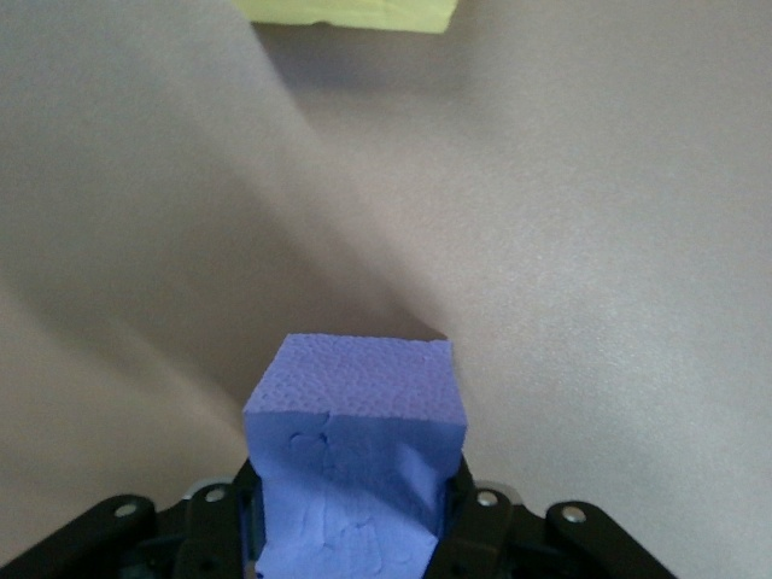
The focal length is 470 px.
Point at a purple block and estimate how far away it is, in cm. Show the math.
Position in the image: (355, 421)
Opposite edges: (250, 456), (460, 456)
Size in the image = 460 - 250 = 210 px
Real size ~ 5.3 cm
Distance from the camera = focal length * real size / size in the image = 470 * 5.3 / 210 = 11.9 cm
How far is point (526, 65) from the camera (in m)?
0.15
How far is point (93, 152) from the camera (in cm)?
15.9
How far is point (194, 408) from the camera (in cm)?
18.5
